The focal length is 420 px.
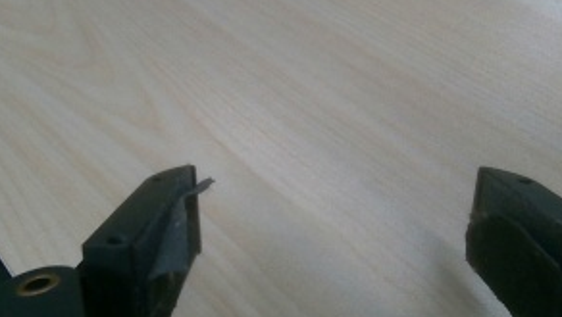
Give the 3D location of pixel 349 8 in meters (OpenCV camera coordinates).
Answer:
(0.028, -0.061, 0.169)

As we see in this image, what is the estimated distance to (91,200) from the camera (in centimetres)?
14.1

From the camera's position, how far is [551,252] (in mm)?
70

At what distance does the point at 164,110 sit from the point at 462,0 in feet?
0.407

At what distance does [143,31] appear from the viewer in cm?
17.6

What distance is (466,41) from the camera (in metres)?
0.154

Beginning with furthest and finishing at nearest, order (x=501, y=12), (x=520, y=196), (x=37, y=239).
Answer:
(x=501, y=12), (x=37, y=239), (x=520, y=196)

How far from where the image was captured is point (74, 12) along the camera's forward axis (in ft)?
0.609

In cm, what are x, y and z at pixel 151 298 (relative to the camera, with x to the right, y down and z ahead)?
(-2.1, 2.3, 6.9)

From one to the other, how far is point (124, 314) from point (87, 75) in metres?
0.127

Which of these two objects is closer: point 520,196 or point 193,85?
point 520,196

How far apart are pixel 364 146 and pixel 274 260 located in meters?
0.048

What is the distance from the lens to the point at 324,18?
16.8cm

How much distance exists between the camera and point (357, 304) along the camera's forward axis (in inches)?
4.56

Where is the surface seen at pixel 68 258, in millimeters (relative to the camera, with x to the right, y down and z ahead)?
(-67, 31, 132)

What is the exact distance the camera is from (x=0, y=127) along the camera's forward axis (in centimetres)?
16.0

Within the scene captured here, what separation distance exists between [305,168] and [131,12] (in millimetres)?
107

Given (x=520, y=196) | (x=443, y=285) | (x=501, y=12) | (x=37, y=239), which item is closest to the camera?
(x=520, y=196)

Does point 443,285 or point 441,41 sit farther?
point 441,41

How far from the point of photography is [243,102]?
0.501 feet

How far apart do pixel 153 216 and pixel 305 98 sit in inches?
3.51

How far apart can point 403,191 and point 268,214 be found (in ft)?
0.141

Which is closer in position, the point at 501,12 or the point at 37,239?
the point at 37,239
